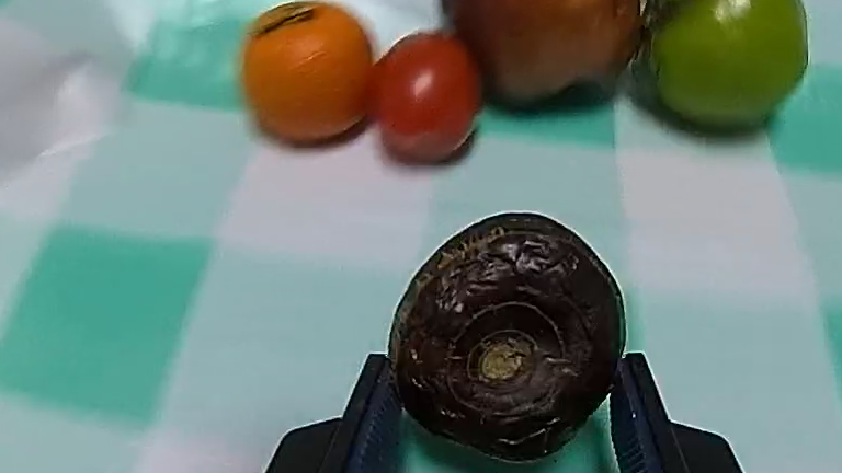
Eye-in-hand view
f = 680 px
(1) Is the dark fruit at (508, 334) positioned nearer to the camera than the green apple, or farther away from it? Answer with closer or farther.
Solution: Closer
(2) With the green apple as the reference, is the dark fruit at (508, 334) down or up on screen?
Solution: Down
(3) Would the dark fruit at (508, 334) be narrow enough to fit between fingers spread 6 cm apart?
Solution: Yep
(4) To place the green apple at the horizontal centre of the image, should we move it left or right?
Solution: Left
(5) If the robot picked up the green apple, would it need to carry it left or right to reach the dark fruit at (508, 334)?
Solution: Left
